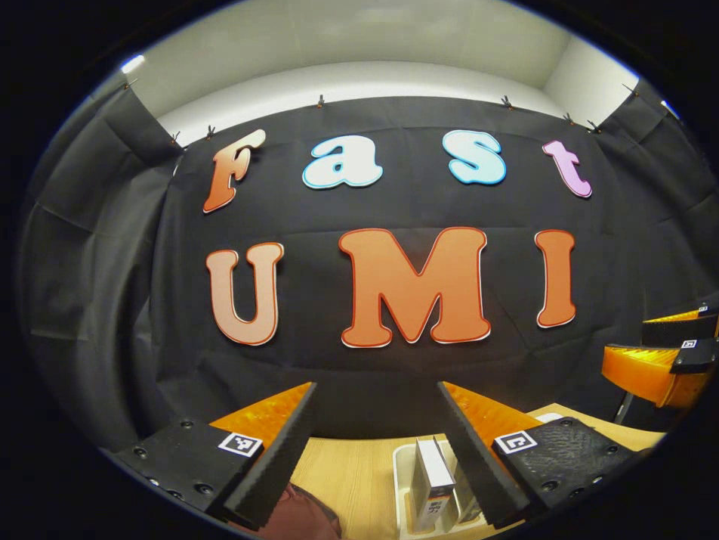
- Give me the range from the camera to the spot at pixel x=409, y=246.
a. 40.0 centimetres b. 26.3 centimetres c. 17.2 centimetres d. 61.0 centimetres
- d
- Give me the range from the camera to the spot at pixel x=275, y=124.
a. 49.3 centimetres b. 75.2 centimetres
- b
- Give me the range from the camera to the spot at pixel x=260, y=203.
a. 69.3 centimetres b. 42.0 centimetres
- a
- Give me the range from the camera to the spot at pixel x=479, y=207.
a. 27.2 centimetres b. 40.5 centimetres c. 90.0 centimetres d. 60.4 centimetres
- d
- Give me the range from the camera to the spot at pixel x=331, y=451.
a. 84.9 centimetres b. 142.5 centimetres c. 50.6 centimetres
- c
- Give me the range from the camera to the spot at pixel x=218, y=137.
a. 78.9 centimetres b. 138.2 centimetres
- a
